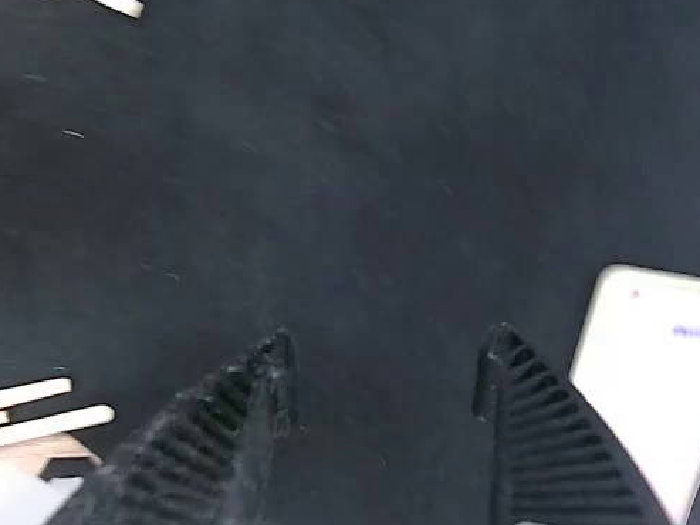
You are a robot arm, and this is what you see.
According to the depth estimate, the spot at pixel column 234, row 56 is 21.2 cm from the camera.
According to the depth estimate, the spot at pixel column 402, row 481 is 26.7 cm from the camera.
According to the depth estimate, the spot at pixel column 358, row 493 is 26.3 cm from the camera.
